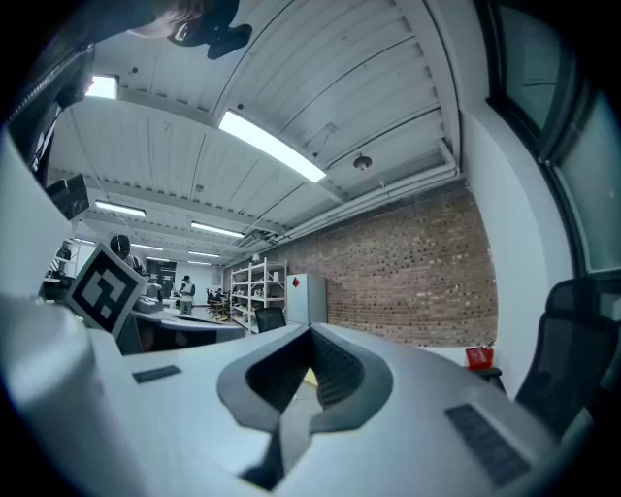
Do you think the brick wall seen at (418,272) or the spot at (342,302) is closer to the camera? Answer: brick wall seen at (418,272)
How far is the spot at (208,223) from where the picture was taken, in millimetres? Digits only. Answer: 3157
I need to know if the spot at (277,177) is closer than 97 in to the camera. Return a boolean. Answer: true
